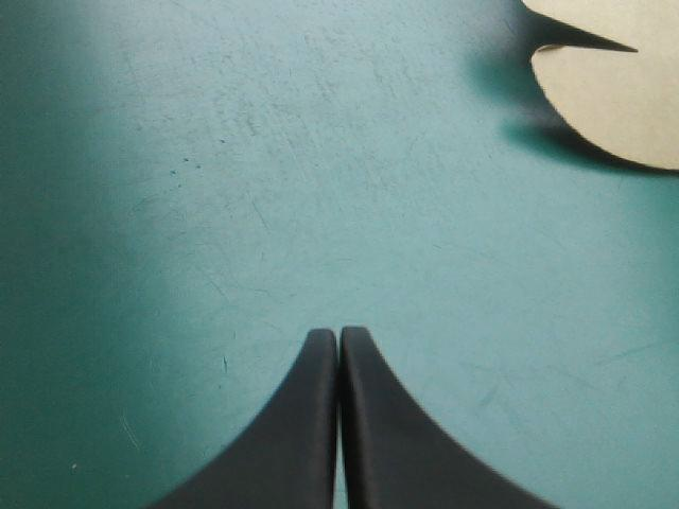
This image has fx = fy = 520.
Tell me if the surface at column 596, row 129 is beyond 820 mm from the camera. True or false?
false

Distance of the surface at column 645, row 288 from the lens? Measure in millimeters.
roughly 332 mm

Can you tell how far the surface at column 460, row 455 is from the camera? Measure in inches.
roughly 2.7 in

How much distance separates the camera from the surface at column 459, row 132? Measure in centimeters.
roughly 40.1 cm

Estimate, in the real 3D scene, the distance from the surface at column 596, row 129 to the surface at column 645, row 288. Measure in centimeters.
roughly 12.5 cm

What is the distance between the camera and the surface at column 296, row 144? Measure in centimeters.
roughly 38.1 cm

